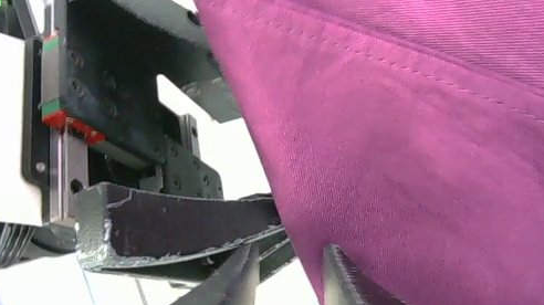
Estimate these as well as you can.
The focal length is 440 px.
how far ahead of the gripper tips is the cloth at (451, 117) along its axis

approx. 0.5 inches

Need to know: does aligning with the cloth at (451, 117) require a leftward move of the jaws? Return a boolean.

false

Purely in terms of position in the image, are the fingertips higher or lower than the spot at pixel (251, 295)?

higher

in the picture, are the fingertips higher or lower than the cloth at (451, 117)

lower

